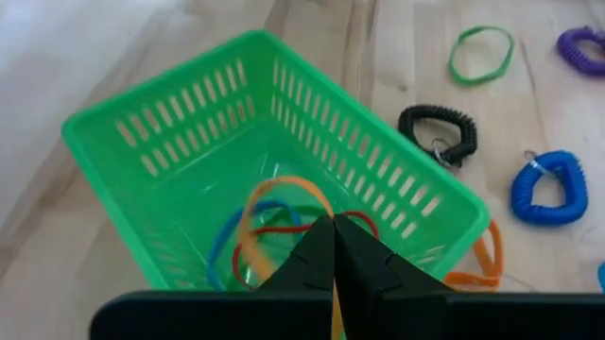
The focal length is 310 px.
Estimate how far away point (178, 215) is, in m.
0.170
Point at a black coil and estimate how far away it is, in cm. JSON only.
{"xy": [417, 112], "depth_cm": 21.0}
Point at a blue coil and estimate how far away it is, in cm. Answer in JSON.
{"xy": [558, 161], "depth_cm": 19.1}
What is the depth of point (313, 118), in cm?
17.1
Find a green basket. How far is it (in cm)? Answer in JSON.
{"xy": [242, 119], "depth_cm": 19.7}
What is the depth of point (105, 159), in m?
0.134
